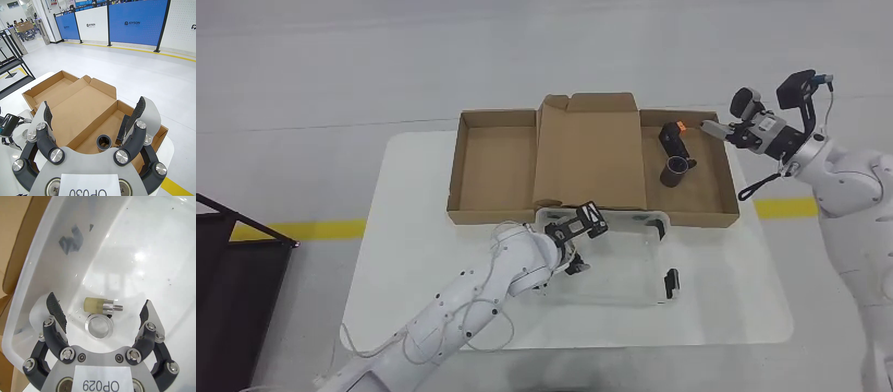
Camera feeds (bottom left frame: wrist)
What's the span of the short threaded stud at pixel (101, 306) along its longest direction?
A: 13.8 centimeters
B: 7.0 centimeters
B
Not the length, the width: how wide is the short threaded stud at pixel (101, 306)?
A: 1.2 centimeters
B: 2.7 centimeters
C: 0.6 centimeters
B
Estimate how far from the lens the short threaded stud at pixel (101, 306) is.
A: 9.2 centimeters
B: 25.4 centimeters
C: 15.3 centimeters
C
